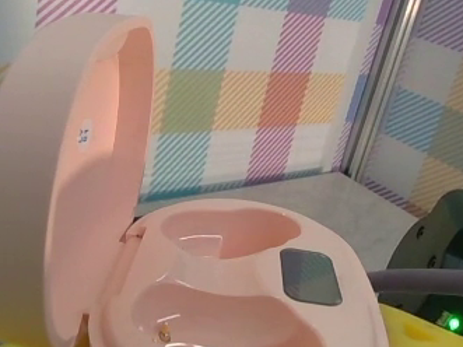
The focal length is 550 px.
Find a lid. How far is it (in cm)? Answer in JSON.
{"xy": [83, 197], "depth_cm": 8.5}
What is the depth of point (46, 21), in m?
0.558
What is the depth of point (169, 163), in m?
0.742
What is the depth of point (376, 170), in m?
0.992
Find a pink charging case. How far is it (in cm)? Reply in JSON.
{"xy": [225, 315], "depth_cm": 7.3}
